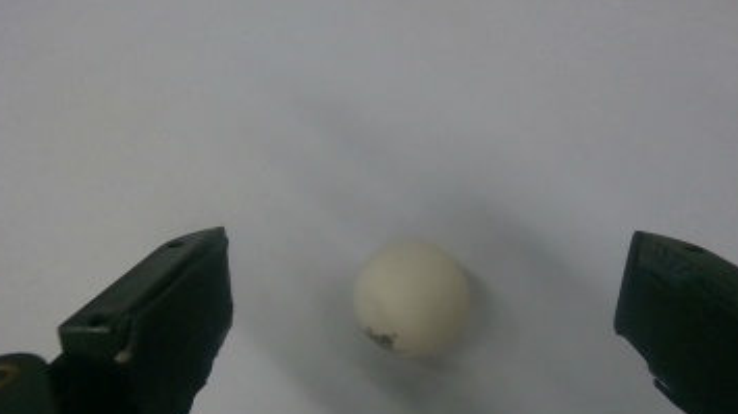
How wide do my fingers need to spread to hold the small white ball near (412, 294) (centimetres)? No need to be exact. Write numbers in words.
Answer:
Four centimetres
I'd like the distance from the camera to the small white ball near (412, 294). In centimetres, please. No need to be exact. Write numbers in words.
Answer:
Fourteen centimetres
